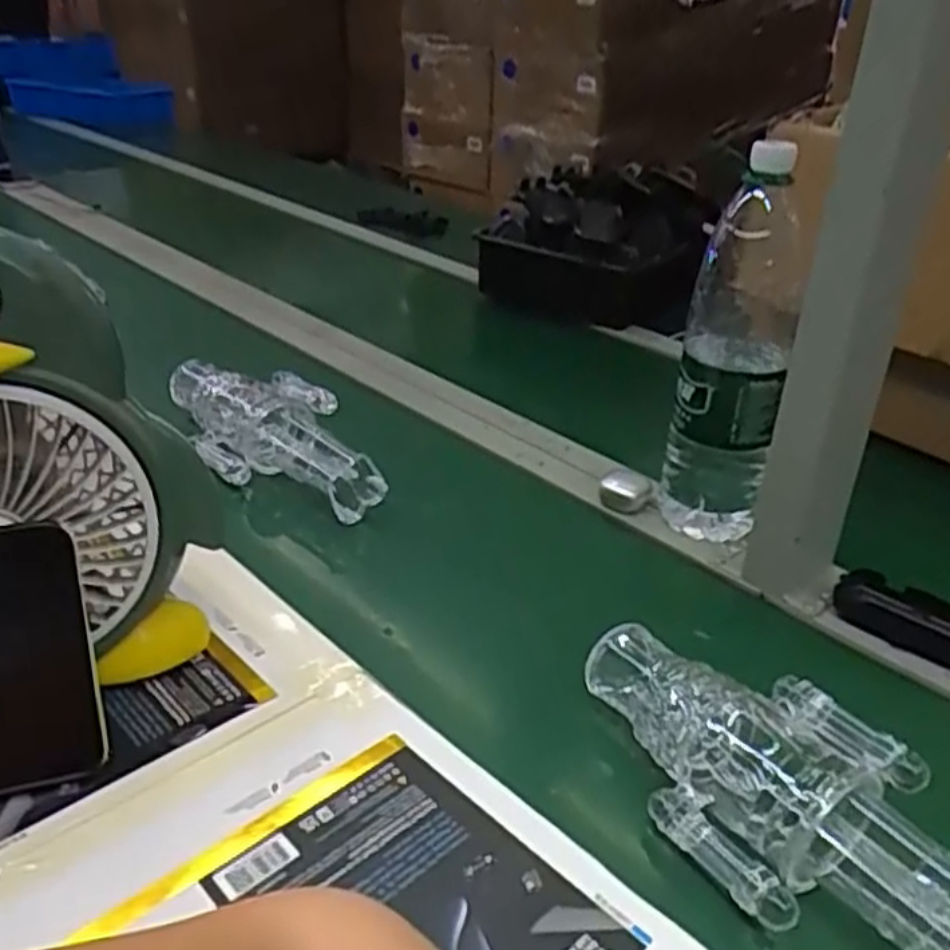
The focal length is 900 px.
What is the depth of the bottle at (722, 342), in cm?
74.2
